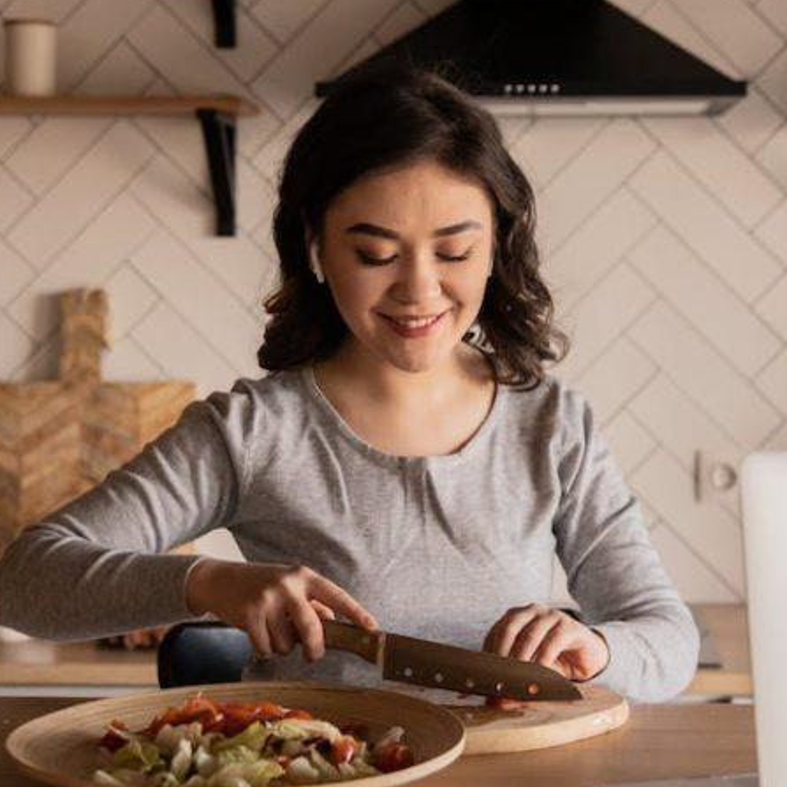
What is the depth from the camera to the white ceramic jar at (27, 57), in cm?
280.7
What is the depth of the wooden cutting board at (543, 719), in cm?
136.6
